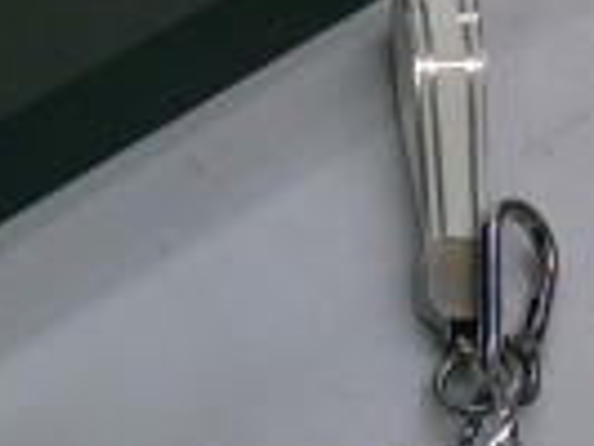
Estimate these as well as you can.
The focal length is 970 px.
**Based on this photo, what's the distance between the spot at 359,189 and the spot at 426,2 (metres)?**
0.047

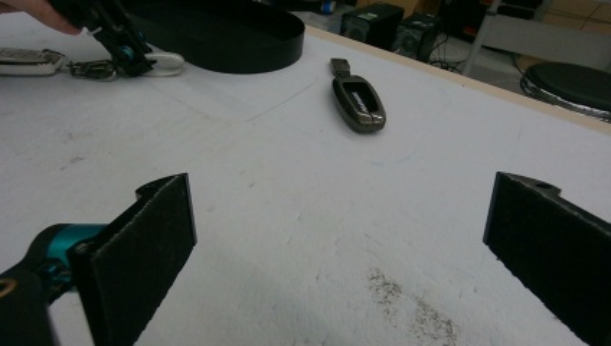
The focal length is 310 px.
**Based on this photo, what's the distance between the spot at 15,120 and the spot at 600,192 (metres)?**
0.467

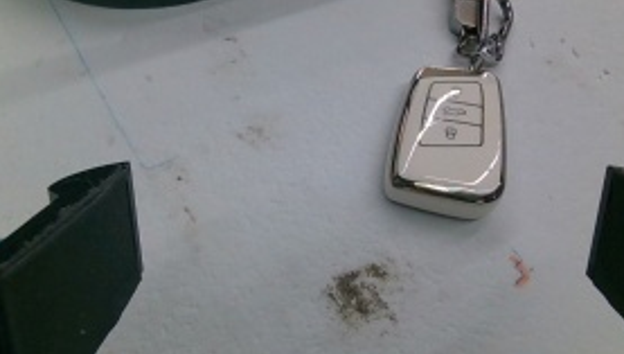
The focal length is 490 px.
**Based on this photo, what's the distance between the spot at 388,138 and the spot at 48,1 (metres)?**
0.173

